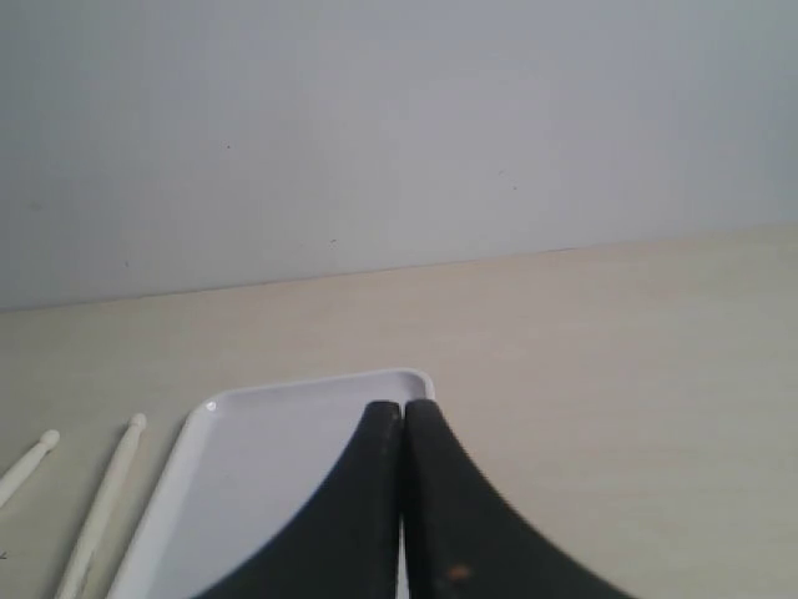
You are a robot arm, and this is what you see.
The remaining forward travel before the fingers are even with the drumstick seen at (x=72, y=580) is 175 mm.
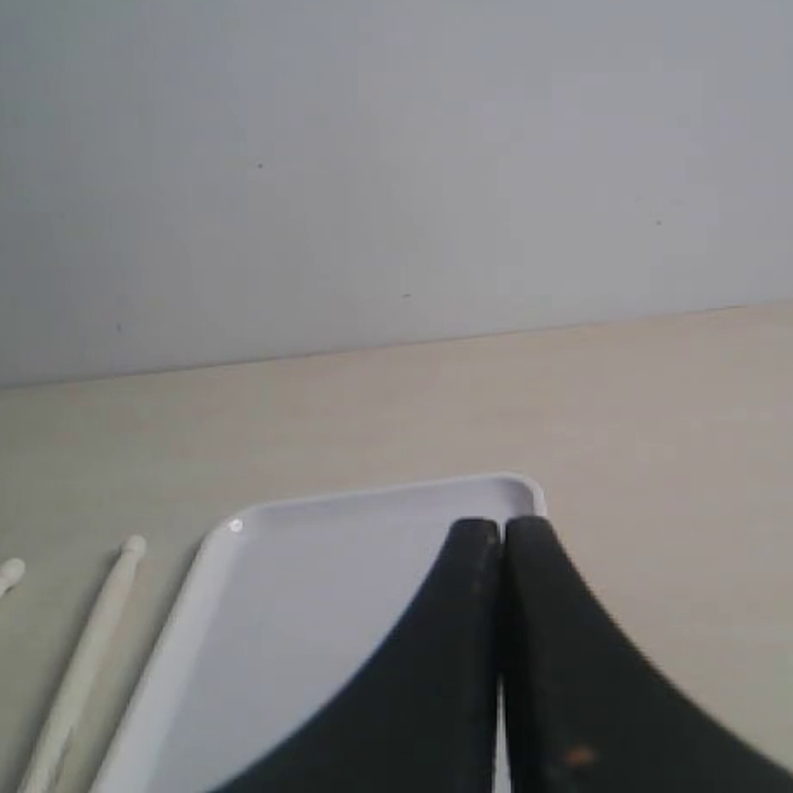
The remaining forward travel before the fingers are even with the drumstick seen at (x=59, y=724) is 199 mm.
